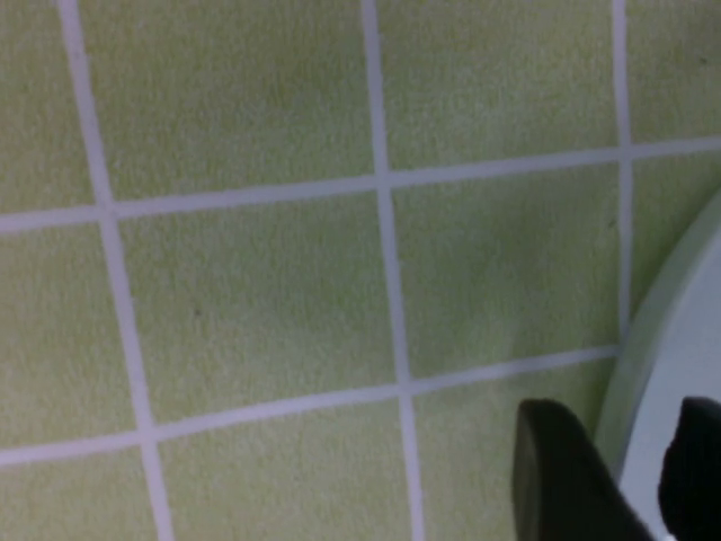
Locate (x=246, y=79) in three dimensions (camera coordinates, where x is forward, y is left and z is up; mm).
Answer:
(141, 23, 42)

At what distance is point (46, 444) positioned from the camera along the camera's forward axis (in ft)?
0.469

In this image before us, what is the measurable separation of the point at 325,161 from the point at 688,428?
86mm

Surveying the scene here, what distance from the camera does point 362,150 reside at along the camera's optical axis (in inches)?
5.82

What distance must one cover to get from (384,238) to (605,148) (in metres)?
0.055

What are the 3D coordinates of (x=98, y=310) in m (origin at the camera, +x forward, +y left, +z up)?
(0.142, 0.053, -0.005)

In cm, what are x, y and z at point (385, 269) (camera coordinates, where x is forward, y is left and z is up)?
(15.3, -0.7, 0.4)

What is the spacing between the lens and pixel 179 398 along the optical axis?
0.481 feet

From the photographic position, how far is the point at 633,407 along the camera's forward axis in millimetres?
158

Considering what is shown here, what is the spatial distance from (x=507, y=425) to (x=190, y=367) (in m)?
0.076

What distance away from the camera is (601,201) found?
0.523ft

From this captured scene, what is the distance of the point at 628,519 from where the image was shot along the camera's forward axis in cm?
7.7

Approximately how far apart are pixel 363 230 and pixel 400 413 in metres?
0.044

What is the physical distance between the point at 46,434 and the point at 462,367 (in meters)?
0.091

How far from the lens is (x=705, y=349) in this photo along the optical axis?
0.543 feet

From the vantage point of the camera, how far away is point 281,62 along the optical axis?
0.142 m

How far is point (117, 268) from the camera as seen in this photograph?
141 mm
